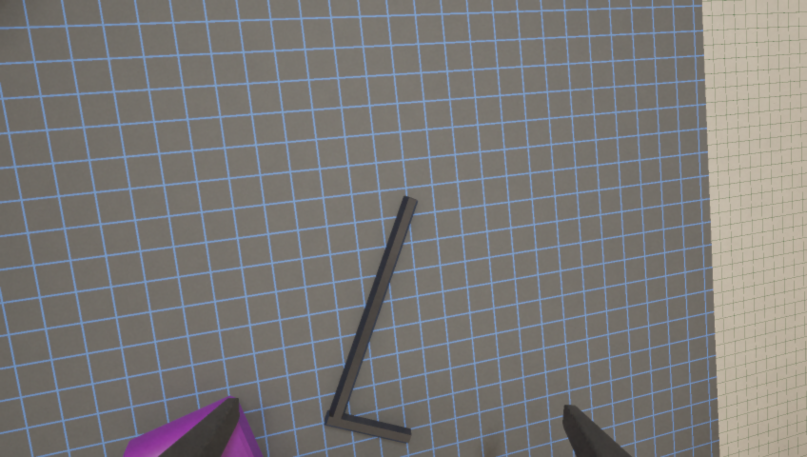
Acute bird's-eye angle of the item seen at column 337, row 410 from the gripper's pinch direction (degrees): 71
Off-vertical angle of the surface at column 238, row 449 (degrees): 89
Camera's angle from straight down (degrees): 17
